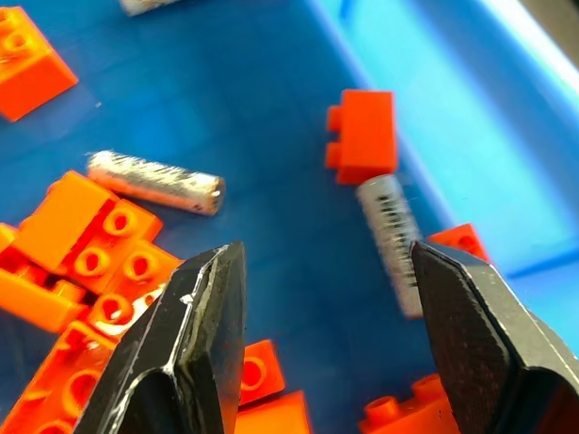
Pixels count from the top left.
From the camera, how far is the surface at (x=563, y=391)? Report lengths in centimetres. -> 5.6cm
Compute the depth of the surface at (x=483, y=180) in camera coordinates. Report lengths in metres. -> 0.134m
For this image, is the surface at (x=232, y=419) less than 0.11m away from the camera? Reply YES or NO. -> YES
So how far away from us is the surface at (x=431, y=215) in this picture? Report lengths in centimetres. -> 13.0cm
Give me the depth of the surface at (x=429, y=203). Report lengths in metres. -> 0.131m
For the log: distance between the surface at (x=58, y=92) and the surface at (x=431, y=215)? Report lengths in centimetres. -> 15.5cm
